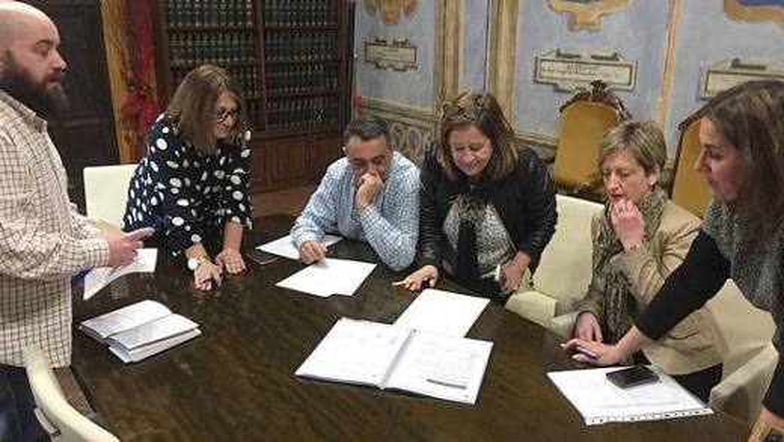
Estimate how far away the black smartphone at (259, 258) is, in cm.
217.0
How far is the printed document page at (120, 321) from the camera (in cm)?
167.7
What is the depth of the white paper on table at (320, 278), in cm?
198.5
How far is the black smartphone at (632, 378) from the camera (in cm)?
138.0
